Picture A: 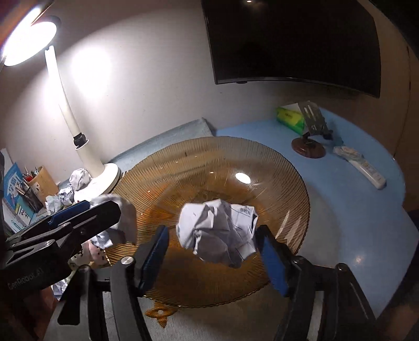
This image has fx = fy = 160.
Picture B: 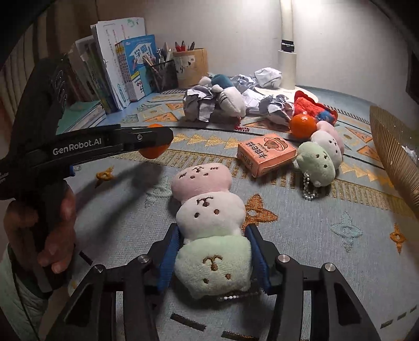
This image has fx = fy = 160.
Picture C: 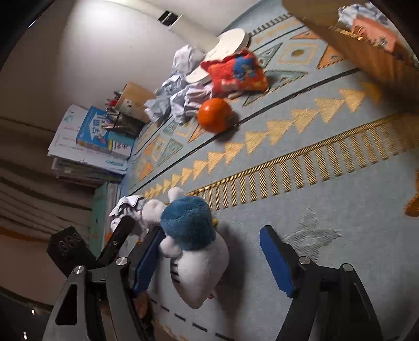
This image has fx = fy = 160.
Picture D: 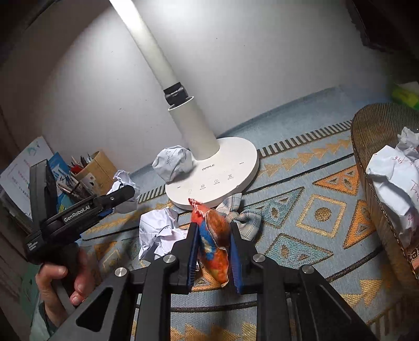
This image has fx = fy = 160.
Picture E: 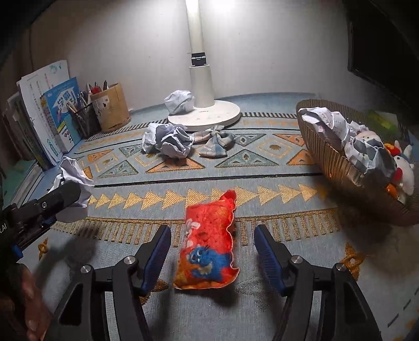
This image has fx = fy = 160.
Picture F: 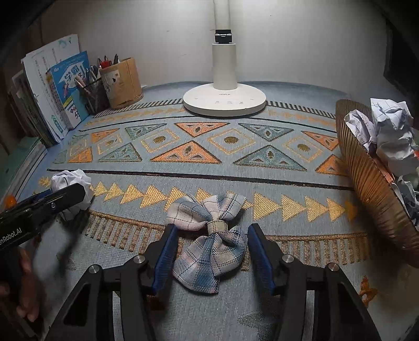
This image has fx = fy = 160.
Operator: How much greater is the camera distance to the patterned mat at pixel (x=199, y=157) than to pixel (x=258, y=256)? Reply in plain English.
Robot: Seen from the camera, the patterned mat at pixel (x=199, y=157) lies further off than pixel (x=258, y=256) by about 9.4 cm.
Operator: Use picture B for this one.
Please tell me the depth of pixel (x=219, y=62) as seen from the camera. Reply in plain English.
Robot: The range from the camera to pixel (x=219, y=62) is 38.1 cm.
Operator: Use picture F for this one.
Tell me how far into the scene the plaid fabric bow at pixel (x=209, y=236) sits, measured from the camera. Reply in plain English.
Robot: The camera is separated from the plaid fabric bow at pixel (x=209, y=236) by 10.9 cm.
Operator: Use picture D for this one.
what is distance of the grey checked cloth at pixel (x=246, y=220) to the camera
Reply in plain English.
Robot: The image puts the grey checked cloth at pixel (x=246, y=220) at a depth of 15.6 cm.
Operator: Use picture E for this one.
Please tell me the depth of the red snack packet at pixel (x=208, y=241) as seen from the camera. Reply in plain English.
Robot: Along the camera's viewing axis, the red snack packet at pixel (x=208, y=241) is 10.4 cm out.
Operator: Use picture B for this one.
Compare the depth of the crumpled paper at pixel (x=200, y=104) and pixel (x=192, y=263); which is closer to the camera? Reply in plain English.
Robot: Depth-wise, of the crumpled paper at pixel (x=200, y=104) and pixel (x=192, y=263), the nearer is pixel (x=192, y=263).
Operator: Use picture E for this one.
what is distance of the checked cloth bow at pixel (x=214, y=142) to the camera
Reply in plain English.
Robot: In camera coordinates, the checked cloth bow at pixel (x=214, y=142) has a depth of 23.3 cm.
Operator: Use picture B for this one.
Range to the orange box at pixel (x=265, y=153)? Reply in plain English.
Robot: The depth of the orange box at pixel (x=265, y=153) is 15.8 cm.
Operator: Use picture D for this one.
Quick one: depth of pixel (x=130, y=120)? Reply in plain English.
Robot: The camera is separated from pixel (x=130, y=120) by 29.3 cm.
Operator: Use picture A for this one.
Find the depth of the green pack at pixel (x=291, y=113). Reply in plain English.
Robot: The estimated depth of the green pack at pixel (x=291, y=113) from the camera is 41.5 cm.
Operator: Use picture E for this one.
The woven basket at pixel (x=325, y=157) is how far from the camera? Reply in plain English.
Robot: Measured from the camera, the woven basket at pixel (x=325, y=157) is 12.4 cm away.
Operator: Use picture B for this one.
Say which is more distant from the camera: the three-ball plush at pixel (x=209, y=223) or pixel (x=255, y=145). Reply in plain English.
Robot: Of the three-ball plush at pixel (x=209, y=223) and pixel (x=255, y=145), the one farther from the camera is pixel (x=255, y=145).
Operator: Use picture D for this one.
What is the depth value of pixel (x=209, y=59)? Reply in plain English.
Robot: From where the picture was taken, pixel (x=209, y=59) is about 22.4 cm away.
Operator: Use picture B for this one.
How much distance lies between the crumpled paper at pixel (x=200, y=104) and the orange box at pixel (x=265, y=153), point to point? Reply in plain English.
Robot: Straight-line distance, the crumpled paper at pixel (x=200, y=104) to the orange box at pixel (x=265, y=153): 13.0 cm.
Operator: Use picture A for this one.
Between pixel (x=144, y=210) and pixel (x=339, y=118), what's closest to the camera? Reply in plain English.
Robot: In the comparison between pixel (x=144, y=210) and pixel (x=339, y=118), the closer to the camera is pixel (x=144, y=210).
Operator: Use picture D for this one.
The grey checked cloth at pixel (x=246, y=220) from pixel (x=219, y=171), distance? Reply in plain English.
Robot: In the real scene, the grey checked cloth at pixel (x=246, y=220) and pixel (x=219, y=171) are separated by 9.5 cm, point to point.
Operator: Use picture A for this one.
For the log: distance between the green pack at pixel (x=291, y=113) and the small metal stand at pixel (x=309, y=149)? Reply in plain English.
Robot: The real-world distance between the green pack at pixel (x=291, y=113) and the small metal stand at pixel (x=309, y=149) is approximately 14.2 cm.
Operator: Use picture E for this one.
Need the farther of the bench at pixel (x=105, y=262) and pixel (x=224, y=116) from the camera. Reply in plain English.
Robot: Of the bench at pixel (x=105, y=262) and pixel (x=224, y=116), the camera is farther from pixel (x=224, y=116).
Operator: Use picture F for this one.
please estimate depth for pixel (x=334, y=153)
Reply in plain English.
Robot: Judging by eye, pixel (x=334, y=153) is 18.1 cm from the camera.
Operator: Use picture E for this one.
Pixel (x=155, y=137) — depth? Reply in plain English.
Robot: In camera coordinates, pixel (x=155, y=137) has a depth of 22.8 cm.
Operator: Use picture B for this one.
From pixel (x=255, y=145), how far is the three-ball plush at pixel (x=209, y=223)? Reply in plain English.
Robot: The three-ball plush at pixel (x=209, y=223) lies at a distance from pixel (x=255, y=145) of about 10.6 cm.
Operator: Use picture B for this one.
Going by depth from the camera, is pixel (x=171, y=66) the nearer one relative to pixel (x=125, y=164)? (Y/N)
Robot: N
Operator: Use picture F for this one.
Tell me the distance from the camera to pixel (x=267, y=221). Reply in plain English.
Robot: Judging by eye, pixel (x=267, y=221) is 13.1 cm from the camera.
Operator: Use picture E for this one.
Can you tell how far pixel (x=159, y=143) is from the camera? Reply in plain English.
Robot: The distance from the camera to pixel (x=159, y=143) is 23.3 cm.
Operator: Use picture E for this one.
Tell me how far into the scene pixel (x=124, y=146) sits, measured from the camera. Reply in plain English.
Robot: The image puts pixel (x=124, y=146) at a depth of 29.0 cm.
